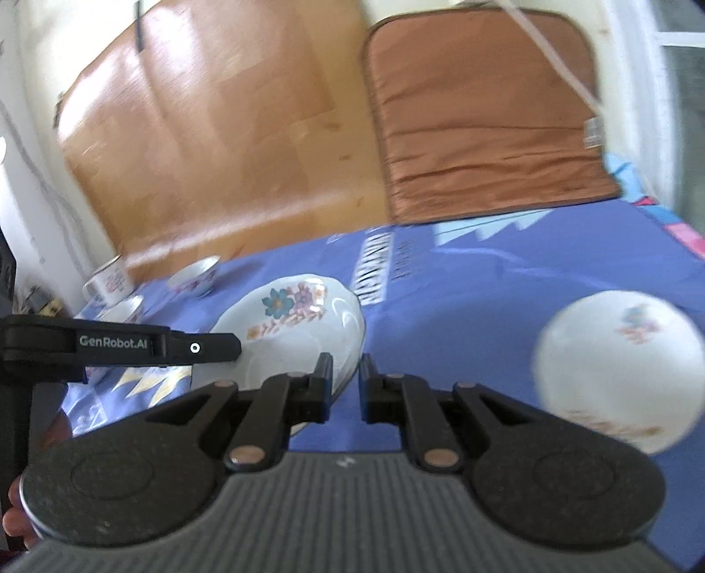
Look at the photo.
The range from the camera to pixel (535, 39) is 0.323 m.
Pixel (248, 102) appears at a camera distance of 0.486 m.
Relative to the camera, pixel (427, 207) sits at a depth of 0.480 m.
Pixel (604, 386) appears at a camera distance of 0.135 m.
